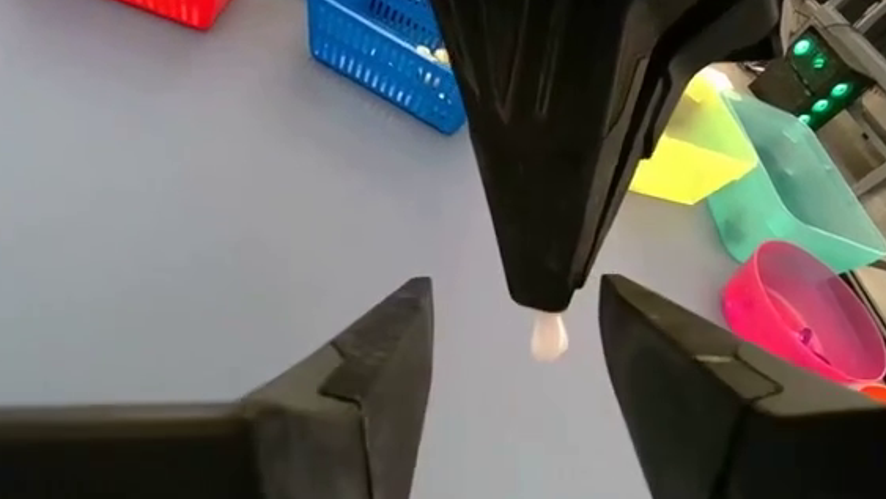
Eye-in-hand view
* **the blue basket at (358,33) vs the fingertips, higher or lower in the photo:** Higher.
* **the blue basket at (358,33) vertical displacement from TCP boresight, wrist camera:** 5 cm up.
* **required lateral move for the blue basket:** Left.
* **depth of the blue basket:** 36 cm.
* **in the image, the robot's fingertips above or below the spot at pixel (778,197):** Below.
